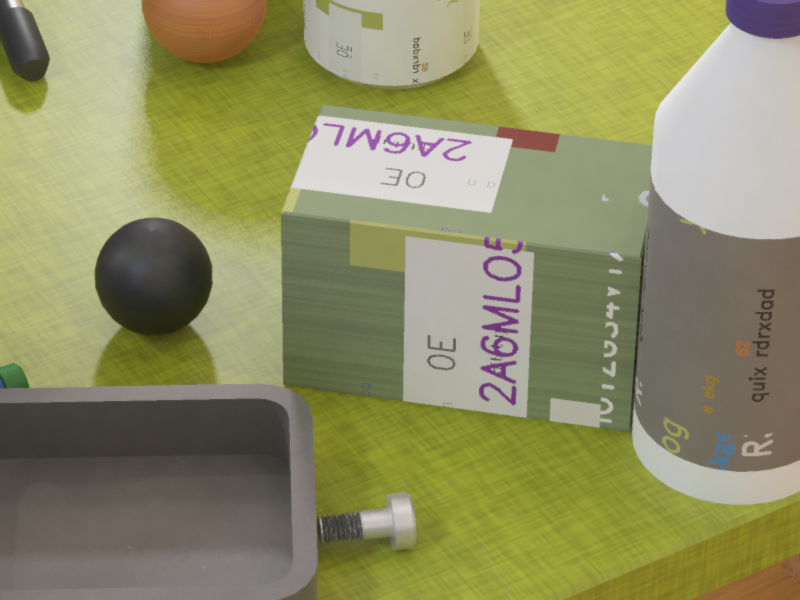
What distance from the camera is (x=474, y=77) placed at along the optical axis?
4.395 ft

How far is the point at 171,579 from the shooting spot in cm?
109.9

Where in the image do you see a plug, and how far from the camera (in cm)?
(22, 41), 132.8 cm

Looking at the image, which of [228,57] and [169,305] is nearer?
[169,305]

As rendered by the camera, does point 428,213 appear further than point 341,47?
No

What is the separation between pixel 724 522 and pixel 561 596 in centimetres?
6.7

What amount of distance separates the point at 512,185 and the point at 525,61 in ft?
0.681

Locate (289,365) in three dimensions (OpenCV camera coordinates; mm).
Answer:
(-39, 23, 1177)

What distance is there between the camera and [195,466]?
114.5cm

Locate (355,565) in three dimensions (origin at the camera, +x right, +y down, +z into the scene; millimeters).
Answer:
(-15, 89, 1110)

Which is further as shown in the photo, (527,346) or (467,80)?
(467,80)

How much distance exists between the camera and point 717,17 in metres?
1.376

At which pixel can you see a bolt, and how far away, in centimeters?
(374, 524), 110.8 centimeters

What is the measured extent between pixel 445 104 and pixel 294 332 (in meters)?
0.189

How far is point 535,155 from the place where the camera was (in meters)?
1.164

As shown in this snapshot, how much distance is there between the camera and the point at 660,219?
1.088 metres

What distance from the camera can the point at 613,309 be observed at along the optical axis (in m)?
1.134

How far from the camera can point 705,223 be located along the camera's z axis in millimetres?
1070

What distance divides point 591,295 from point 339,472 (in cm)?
10.7
